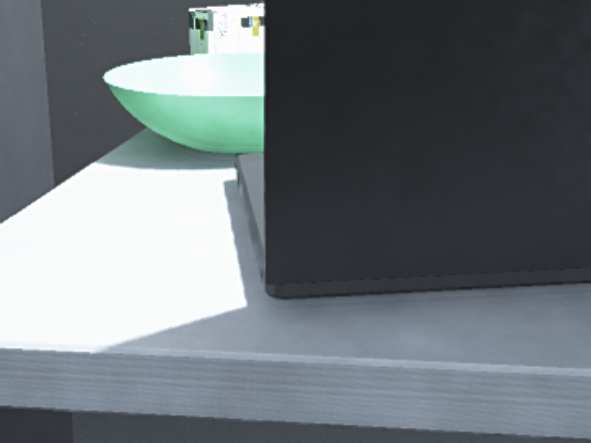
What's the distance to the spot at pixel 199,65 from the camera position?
about 86.8 cm
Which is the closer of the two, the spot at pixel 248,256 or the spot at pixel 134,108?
the spot at pixel 248,256
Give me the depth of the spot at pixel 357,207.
about 47.3 cm
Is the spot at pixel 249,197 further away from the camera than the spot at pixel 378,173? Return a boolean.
true
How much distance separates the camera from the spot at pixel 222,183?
about 69.4 cm
